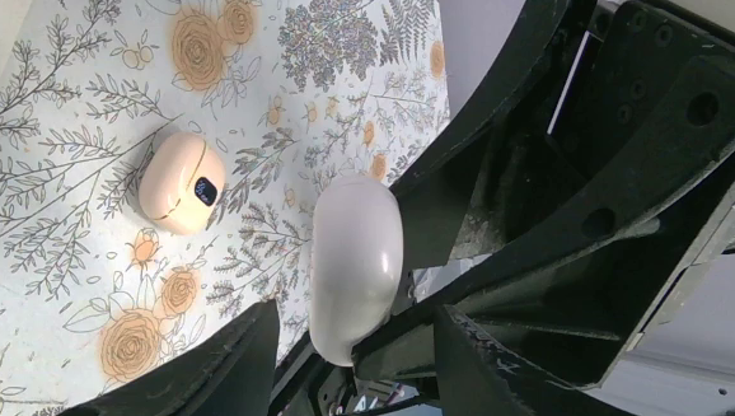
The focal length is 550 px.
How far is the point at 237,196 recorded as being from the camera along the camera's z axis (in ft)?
1.188

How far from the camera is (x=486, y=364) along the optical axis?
3.73 inches

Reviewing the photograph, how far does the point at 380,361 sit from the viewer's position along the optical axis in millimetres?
157

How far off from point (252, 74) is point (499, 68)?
225mm

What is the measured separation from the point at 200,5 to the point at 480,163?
0.716 feet

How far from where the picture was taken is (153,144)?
30.0 cm

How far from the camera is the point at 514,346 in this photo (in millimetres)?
170

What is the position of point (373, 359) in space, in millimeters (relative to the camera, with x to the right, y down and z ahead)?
(2, 44, 156)

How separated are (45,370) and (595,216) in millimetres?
252

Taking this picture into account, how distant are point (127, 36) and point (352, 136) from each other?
0.767 ft

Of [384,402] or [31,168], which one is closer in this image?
[31,168]

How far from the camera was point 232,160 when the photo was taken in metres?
0.354

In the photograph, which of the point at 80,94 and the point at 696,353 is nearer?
the point at 80,94

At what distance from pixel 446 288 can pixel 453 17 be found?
0.555 metres

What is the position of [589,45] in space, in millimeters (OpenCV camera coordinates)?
(68, -50, 171)

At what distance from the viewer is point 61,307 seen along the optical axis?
0.848 feet

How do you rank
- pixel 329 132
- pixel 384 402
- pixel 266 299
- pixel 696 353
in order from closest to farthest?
pixel 266 299
pixel 329 132
pixel 384 402
pixel 696 353

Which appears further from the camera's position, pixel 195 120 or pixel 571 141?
pixel 195 120

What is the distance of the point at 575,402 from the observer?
78 millimetres

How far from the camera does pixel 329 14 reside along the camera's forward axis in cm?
43.7

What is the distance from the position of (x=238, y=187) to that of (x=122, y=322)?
0.377 feet

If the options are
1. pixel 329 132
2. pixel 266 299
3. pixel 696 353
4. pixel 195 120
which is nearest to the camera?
pixel 195 120

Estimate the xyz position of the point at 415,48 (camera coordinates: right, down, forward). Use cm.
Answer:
(4.9, -16.4, 58.0)
